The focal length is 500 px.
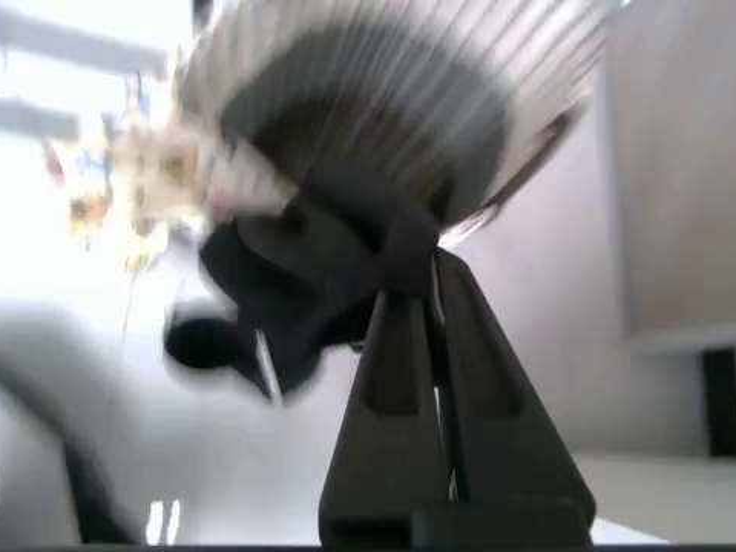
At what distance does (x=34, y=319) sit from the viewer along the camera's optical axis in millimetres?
733

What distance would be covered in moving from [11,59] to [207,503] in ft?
2.502

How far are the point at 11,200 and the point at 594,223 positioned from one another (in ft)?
3.620

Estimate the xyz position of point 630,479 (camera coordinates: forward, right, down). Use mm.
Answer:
(756, 413, 319)

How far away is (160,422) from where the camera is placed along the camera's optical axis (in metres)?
0.752

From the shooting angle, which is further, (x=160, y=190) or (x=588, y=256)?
(x=588, y=256)

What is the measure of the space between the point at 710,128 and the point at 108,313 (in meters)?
1.133

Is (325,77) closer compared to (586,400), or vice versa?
(325,77)

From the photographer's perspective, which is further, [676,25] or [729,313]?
[676,25]

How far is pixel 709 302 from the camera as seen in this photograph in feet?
2.971

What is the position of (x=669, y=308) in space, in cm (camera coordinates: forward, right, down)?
(98.2, 61.4, 6.7)

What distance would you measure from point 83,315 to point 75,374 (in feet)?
0.291

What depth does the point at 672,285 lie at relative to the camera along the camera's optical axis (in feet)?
3.212

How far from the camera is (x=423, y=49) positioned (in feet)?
2.293

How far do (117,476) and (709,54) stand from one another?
130.6 centimetres

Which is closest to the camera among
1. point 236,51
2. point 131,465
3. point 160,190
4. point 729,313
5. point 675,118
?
point 160,190

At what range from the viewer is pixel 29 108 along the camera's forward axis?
2.585 feet

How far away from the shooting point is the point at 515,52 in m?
0.667

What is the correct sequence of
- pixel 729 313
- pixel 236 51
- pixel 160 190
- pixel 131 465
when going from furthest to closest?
pixel 729 313 > pixel 131 465 > pixel 236 51 > pixel 160 190

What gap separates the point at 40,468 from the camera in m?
0.497

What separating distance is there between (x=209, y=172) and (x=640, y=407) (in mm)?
1019

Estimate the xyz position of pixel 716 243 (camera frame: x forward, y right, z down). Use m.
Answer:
(0.899, 0.654, -0.062)

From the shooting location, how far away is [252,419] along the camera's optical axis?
0.787m
